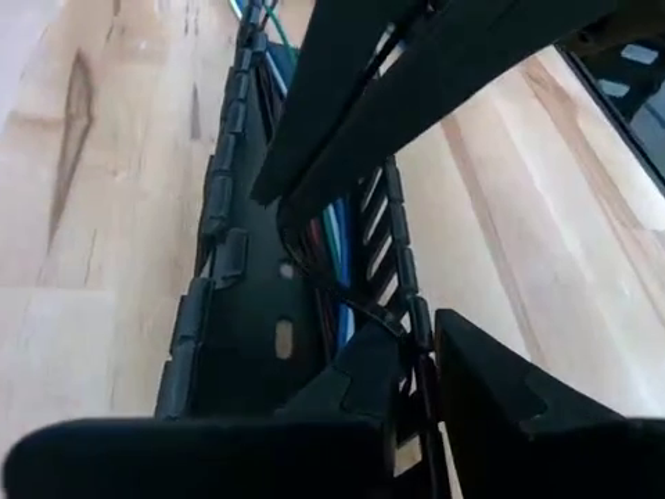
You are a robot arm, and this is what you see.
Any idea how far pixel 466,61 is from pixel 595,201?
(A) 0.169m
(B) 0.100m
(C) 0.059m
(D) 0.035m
(A) 0.169m
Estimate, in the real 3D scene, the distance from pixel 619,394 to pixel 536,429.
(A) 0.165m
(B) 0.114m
(B) 0.114m
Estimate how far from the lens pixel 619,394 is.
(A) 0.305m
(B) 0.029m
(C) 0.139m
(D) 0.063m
(C) 0.139m
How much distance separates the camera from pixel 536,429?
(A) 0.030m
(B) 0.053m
(B) 0.053m
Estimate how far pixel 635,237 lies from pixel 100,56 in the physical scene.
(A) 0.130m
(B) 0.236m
(B) 0.236m
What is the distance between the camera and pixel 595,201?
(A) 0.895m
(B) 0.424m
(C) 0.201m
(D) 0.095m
(C) 0.201m
